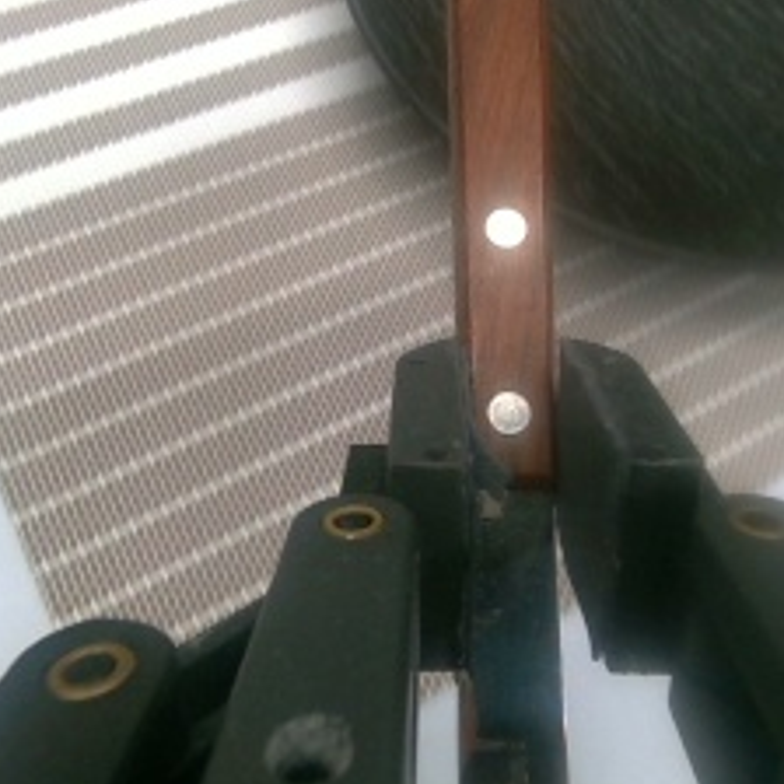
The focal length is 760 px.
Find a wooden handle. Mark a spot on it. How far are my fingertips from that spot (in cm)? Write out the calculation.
Where the fingertips would meet: at (501, 409), depth ≈ 11.2 cm
Wooden handle: at (498, 15), depth ≈ 10.3 cm
Forward = object depth - fingertip depth = 10.3 - 11.2 = -0.9 cm
Right of the fingertips ≈ -0.1 cm
Down from the fingertips ≈ -5.4 cm
Total distance = sqrt(forward^2 + right^2 + down^2) = sqrt((-0.9)^2 + (-0.1)^2 + (-5.4)^2) = 5.5 cm
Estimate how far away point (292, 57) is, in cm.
22.2
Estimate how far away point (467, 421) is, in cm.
8.5
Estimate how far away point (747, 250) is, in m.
0.192
